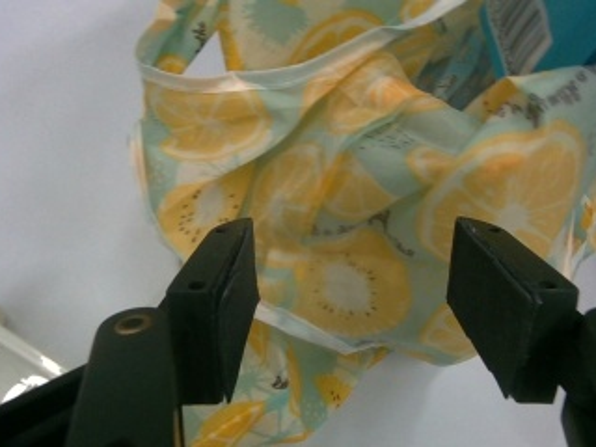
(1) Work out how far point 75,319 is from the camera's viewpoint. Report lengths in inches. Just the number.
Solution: 7.7
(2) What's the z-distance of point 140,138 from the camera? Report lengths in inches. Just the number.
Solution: 5.1
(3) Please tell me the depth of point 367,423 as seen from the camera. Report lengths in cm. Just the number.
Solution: 22.0
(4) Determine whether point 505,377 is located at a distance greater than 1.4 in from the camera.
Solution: Yes
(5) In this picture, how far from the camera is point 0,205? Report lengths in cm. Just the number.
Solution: 20.2
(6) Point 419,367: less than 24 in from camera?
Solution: Yes
